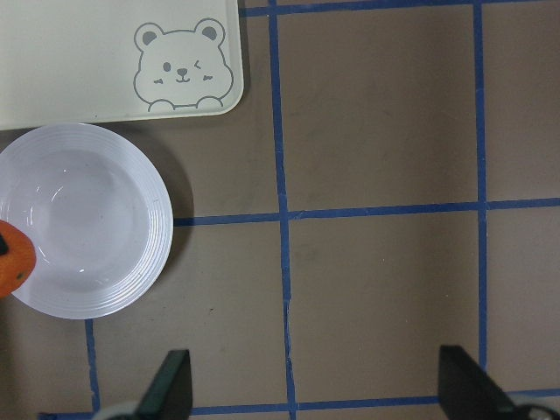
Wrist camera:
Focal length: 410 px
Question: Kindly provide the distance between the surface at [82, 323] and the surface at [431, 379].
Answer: Approx. 43.7cm

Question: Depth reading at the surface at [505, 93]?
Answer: Approx. 47.5cm

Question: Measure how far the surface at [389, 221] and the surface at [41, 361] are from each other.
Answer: Approx. 46.3cm

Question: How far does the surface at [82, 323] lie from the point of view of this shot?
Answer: Approx. 50.1cm

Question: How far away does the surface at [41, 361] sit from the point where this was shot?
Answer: Approx. 50.5cm

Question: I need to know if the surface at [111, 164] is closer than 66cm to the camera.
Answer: Yes

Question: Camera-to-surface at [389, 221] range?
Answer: Approx. 48.8cm

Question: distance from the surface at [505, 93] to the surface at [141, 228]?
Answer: Approx. 45.4cm

